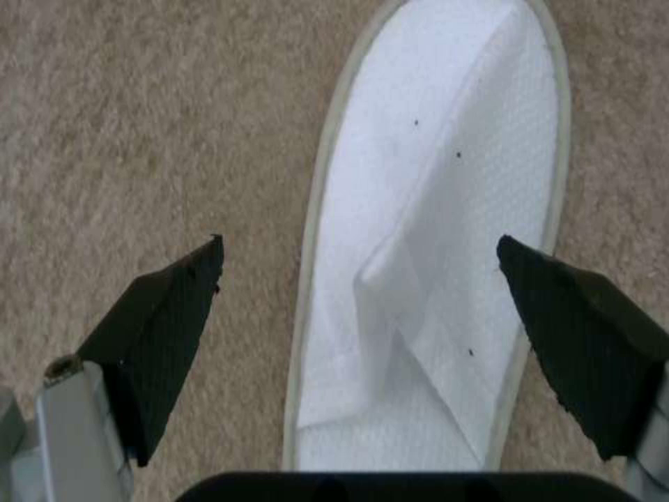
Give the depth of the surface at column 654, row 429 relative to the camera. [centimeters] Return JSON.

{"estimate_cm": 6.7}

How far does the white slipper @ column 446, row 210 lie from the point of view of this shot? [centimeters] Return JSON.

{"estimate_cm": 13.2}

Which is nearer in depth, the surface at column 382, row 123 or the surface at column 610, row 72? Return JSON.

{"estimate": "surface at column 382, row 123"}

What's the camera depth reading for the surface at column 642, row 131? [centimeters] Return JSON.

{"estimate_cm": 16.2}

How much distance separates the camera from the surface at column 529, row 24? [centimeters] Return JSON.

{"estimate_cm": 14.6}

Compute the depth of the surface at column 467, row 351 in camera coordinates. [centimeters] Return JSON.

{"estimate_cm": 13.7}

